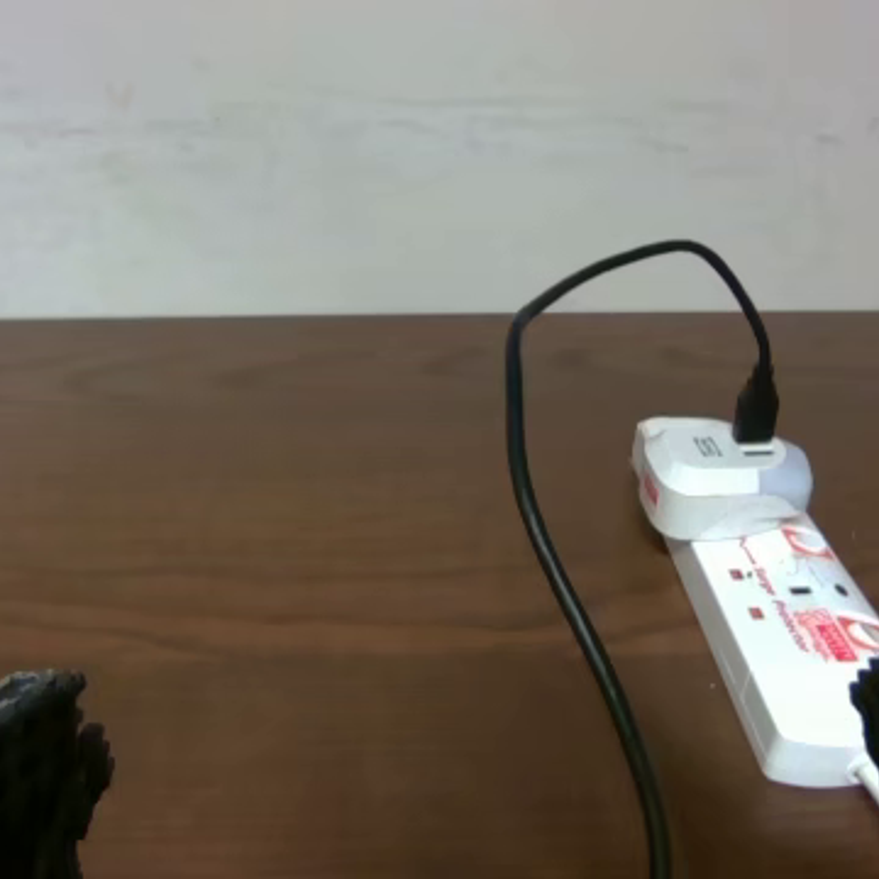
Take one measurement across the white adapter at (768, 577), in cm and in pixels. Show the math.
True size ~ 15.5 cm
Edges: (698, 421), (860, 782)
Size in the image = sqrt((860 - 698)**2 + (782 - 421)**2) = 396 px
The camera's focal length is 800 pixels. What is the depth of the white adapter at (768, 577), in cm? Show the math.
Distance = focal length * true size / size in the image = 800 * 15.5 / 396 = 31.3 cm
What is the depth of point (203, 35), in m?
0.517
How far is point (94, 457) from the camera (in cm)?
44.8
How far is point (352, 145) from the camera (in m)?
0.553
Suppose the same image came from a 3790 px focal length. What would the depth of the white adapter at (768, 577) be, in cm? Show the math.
Distance = focal length * true size / size in the image = 3790 * 15.5 / 396 = 148.3 cm
